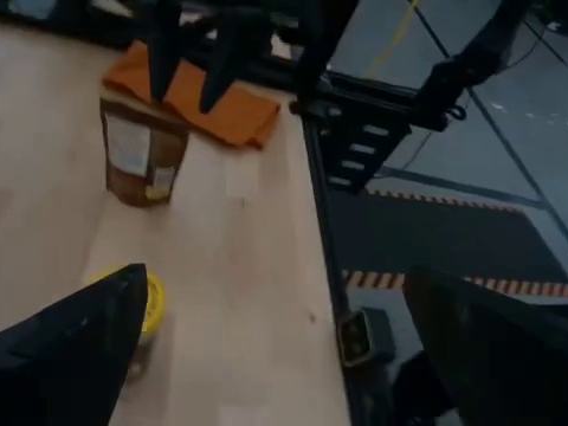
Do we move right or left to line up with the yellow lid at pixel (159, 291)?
Left

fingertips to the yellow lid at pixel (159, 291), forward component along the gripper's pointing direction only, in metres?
Approx. 0.117 m

